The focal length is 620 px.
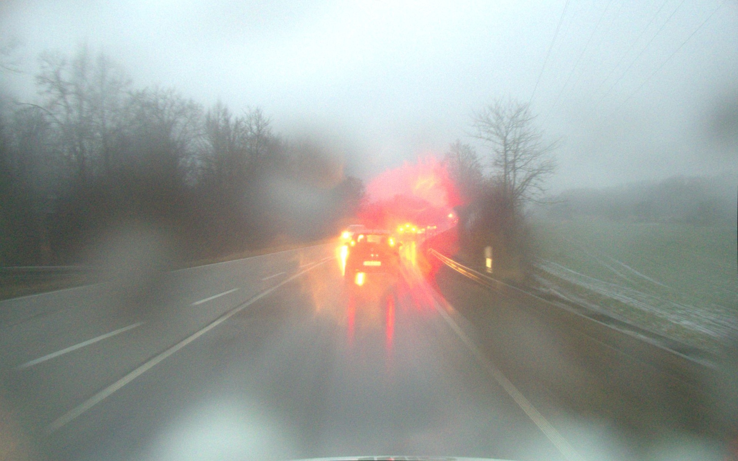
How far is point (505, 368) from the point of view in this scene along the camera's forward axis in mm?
6973

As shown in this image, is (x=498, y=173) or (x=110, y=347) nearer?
(x=110, y=347)

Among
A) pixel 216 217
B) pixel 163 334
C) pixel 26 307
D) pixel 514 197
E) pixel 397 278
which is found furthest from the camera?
pixel 216 217

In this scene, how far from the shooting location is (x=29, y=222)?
21418mm

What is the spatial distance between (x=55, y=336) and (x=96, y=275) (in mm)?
9552

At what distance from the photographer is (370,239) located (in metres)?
17.5

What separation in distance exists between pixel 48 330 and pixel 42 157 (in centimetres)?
2141

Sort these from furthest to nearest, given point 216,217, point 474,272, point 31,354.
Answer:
point 216,217 > point 474,272 > point 31,354

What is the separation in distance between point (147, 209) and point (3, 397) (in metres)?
24.8

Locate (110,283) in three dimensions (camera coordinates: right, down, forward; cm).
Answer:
(-693, 142, 1623)

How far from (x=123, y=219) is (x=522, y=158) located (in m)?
18.0

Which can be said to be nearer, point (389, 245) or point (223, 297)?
point (223, 297)

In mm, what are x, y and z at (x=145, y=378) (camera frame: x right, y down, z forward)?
(-2357, 1483, 6359)

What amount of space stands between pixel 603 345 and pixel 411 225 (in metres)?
58.6

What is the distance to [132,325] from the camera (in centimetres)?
942

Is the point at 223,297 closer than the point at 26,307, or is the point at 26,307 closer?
the point at 26,307

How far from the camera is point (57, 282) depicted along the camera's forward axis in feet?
51.5

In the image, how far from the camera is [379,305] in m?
17.2

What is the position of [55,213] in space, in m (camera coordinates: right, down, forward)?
(-8.41, -0.34, 16.35)

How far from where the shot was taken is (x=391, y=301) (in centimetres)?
1735

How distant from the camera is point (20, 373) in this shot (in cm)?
648

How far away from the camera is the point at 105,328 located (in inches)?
365

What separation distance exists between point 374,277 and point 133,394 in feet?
38.2
